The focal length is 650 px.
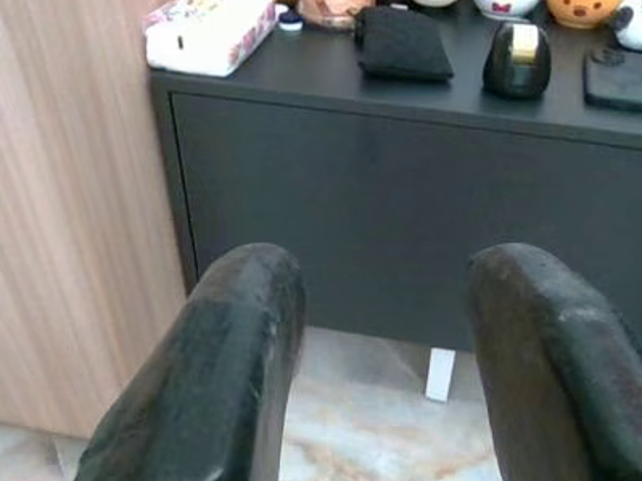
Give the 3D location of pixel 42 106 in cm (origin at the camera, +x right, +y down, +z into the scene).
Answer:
(-23.8, -11.4, 57.3)

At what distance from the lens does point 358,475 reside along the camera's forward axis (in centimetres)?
94.3

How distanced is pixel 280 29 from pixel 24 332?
0.484 metres

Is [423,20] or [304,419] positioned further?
[304,419]

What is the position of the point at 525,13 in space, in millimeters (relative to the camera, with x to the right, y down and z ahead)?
(280, -311, 895)

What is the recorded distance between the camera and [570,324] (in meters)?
0.067

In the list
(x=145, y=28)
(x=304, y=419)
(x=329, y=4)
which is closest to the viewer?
(x=145, y=28)

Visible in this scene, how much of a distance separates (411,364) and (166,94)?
0.634m

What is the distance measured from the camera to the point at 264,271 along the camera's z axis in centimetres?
8.2

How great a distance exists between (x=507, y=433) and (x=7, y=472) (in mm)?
1050

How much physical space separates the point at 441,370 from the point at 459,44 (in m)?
0.488

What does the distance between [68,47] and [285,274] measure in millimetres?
577

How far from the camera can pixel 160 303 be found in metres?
0.832

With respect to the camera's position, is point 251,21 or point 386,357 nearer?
point 251,21

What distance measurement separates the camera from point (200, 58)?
27.64 inches

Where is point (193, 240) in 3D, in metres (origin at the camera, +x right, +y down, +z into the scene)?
(-0.164, 0.000, 0.846)

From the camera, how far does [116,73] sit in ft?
2.202

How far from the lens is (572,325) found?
66 millimetres

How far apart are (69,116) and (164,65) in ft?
0.478

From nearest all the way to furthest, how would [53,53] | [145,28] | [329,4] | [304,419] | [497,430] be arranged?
[497,430]
[53,53]
[145,28]
[329,4]
[304,419]

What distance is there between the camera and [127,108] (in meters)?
0.699

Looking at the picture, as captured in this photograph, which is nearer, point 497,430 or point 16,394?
point 497,430

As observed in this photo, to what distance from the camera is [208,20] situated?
2.260ft
